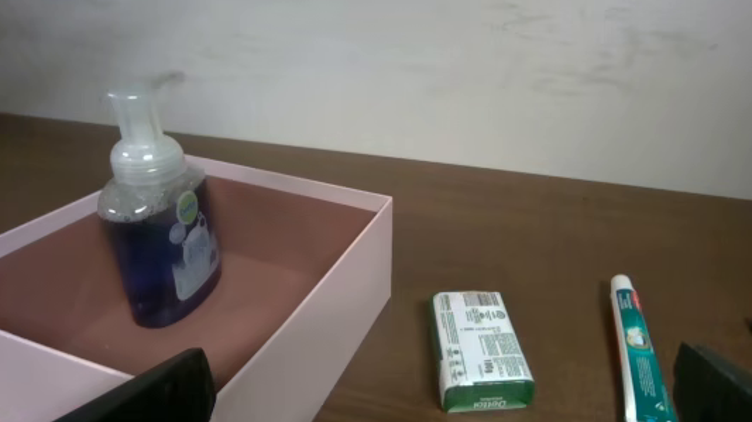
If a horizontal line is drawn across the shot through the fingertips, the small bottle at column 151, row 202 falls above it.
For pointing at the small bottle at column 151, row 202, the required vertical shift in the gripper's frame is down.
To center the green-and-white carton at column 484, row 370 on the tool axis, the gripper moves 0.032 m right and 0.138 m down.
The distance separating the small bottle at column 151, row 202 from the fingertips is 0.273 m.
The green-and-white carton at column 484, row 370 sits 0.201 m from the gripper's fingertips.
